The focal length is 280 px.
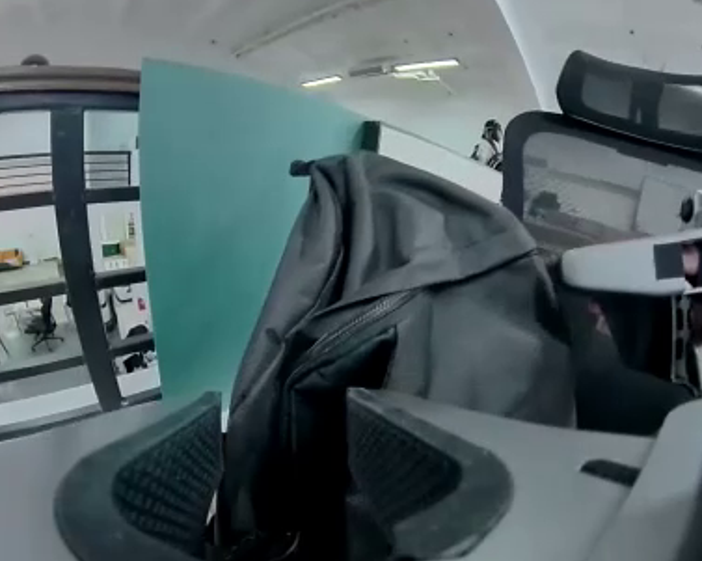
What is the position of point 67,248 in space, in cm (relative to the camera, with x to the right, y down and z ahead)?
(-51.4, -5.0, 35.5)

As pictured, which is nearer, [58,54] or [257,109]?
[257,109]

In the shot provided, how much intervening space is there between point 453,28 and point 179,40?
4590mm

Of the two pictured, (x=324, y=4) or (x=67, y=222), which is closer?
(x=67, y=222)

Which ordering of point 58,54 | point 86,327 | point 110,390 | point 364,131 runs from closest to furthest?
point 86,327, point 110,390, point 364,131, point 58,54

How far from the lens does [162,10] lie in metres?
2.632

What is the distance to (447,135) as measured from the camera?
5267 millimetres

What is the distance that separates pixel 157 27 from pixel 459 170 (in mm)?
5475

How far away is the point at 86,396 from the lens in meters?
0.527

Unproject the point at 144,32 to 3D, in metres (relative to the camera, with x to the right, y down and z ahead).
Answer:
(-3.204, -4.140, 2.814)

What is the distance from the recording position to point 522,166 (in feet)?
1.547

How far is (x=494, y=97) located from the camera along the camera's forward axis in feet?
15.214

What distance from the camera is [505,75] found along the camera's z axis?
13.385 ft

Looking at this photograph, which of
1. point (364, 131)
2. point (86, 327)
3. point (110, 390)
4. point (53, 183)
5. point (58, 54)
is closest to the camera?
point (53, 183)

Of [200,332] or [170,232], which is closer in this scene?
[170,232]

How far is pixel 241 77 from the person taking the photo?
0.424m

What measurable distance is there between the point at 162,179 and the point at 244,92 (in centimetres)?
23.5

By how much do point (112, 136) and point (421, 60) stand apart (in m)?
5.842

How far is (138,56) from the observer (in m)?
2.985

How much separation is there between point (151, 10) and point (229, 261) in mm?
5385

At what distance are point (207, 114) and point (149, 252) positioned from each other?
0.271 m

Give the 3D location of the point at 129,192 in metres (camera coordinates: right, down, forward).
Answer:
(-0.418, -0.166, 0.416)

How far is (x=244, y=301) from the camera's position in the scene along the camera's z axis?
2.050ft
